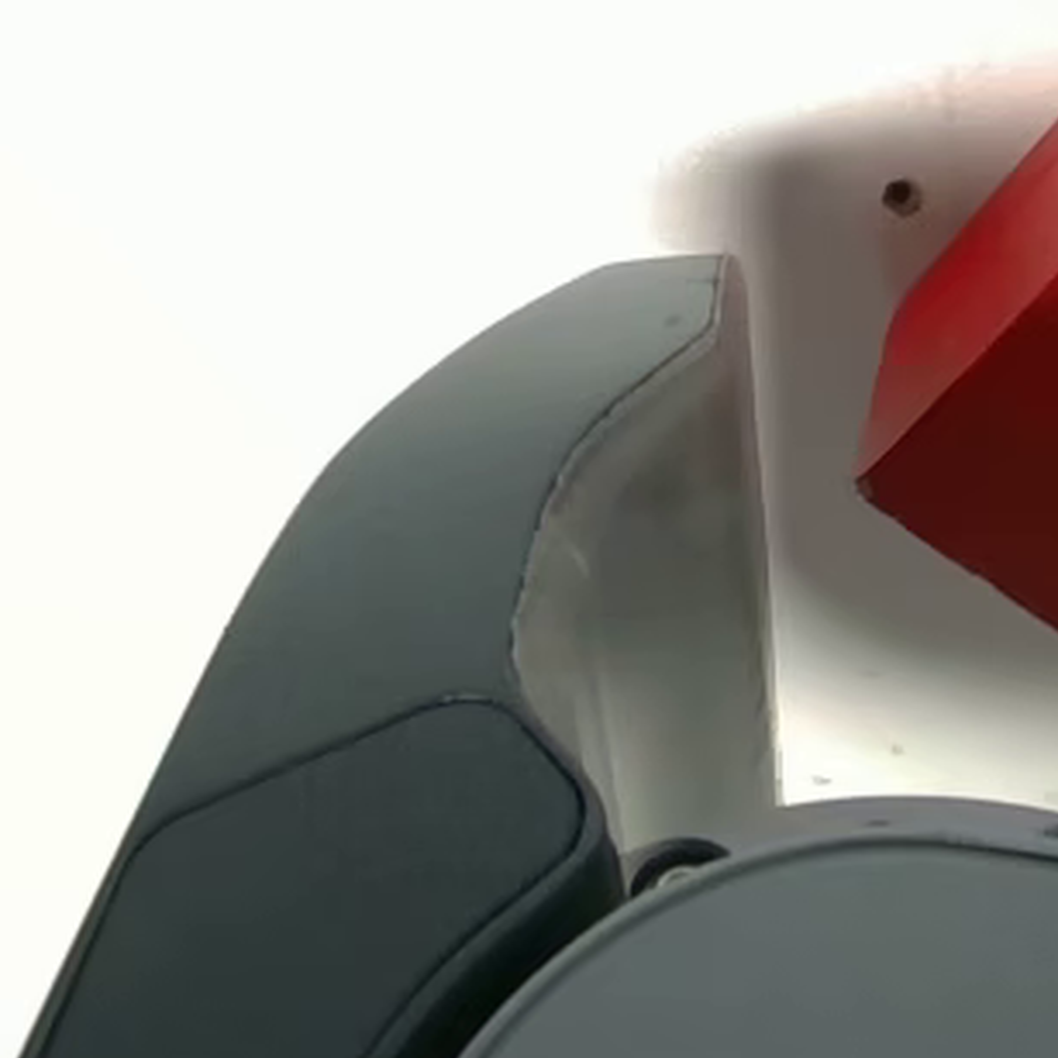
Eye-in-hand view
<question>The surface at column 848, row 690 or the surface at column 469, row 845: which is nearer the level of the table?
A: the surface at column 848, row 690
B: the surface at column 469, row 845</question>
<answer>A</answer>
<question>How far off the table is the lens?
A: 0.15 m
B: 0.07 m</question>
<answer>A</answer>
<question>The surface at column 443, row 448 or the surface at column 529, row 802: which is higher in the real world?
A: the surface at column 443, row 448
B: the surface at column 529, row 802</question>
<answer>B</answer>
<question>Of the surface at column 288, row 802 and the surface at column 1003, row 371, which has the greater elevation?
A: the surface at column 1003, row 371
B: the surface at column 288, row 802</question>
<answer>B</answer>
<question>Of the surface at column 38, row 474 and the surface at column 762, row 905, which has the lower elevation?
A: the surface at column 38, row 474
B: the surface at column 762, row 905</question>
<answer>A</answer>
